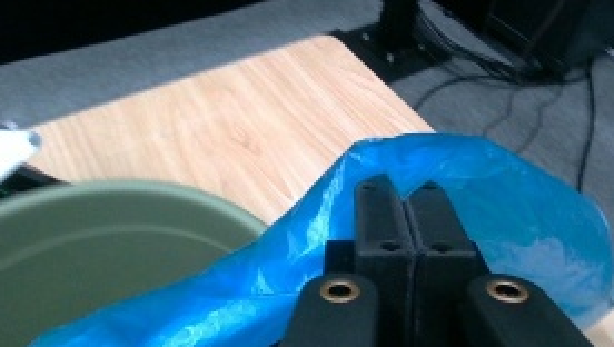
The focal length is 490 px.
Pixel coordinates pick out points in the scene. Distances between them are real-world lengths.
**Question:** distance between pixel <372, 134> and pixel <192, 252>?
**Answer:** Approx. 34.3 centimeters

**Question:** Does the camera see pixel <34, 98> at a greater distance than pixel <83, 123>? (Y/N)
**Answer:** Y

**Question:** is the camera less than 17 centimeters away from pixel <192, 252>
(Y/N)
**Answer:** N

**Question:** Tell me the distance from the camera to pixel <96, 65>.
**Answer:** Approx. 155.6 centimeters

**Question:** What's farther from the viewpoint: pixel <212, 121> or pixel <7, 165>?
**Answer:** Pixel <212, 121>

